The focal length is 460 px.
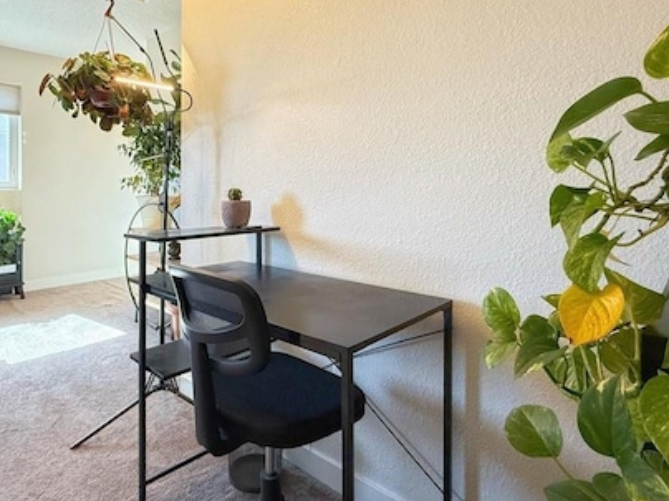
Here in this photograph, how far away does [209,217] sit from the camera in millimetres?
2227

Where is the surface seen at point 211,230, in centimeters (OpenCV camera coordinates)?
(-48, -8, 173)

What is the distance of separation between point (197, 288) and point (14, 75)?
4702mm

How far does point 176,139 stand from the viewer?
8.30 feet

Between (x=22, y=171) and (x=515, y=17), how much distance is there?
4.97m

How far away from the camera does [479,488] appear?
4.77 feet

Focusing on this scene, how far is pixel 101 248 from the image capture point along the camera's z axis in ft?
17.4

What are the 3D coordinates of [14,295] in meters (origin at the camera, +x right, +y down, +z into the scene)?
(-3.28, 0.46, 4.36)

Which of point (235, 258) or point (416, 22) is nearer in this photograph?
point (416, 22)

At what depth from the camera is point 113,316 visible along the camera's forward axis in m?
3.90

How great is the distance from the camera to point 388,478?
1.69 meters

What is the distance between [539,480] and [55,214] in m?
5.17

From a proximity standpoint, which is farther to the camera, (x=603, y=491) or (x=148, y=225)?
(x=148, y=225)

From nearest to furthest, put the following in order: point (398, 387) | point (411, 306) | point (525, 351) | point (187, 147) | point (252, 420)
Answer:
point (525, 351) → point (252, 420) → point (411, 306) → point (398, 387) → point (187, 147)

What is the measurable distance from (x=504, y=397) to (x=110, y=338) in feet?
9.72

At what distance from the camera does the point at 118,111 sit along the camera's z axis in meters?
2.01

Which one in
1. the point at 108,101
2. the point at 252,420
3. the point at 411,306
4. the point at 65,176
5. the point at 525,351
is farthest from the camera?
the point at 65,176

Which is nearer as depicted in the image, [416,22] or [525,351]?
[525,351]

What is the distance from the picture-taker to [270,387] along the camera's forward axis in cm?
135

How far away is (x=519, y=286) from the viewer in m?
1.34

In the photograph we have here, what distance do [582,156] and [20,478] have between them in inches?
85.4

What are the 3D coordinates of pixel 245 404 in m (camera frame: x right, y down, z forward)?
(-0.24, 0.41, 1.23)

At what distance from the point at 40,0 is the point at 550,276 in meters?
3.78
